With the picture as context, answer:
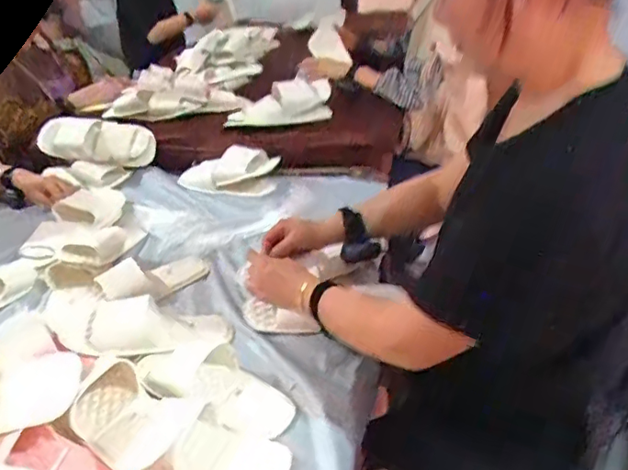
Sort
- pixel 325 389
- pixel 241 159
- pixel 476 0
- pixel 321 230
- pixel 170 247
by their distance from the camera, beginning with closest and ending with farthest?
pixel 476 0 → pixel 325 389 → pixel 321 230 → pixel 170 247 → pixel 241 159

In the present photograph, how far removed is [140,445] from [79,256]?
0.425 meters

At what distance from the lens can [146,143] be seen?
129.4 centimetres

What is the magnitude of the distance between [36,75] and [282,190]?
2.933 ft

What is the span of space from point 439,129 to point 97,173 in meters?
0.828

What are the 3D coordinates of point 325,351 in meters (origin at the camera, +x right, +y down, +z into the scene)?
(0.016, 0.165, 0.791)

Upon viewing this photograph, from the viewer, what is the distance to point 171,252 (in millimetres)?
1043

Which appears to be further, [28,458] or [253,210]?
[253,210]

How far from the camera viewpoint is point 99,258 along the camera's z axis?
96.7 centimetres

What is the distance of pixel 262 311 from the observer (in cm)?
85.8

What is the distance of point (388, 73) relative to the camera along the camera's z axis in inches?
53.68

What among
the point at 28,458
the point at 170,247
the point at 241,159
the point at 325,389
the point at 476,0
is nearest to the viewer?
the point at 476,0

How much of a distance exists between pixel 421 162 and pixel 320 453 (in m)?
0.988

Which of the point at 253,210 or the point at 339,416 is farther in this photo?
the point at 253,210

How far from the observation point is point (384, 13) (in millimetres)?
1728

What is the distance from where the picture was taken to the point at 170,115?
1.403m

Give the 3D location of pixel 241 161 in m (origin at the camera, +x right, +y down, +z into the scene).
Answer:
(-0.154, -0.158, 1.191)

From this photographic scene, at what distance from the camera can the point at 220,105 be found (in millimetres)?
1410

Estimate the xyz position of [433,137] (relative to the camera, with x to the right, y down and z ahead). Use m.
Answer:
(0.307, -0.251, 1.432)

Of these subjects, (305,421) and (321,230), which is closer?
(305,421)

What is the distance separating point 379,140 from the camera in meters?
1.436

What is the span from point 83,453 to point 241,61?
1.278 m

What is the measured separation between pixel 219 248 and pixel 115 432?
433mm
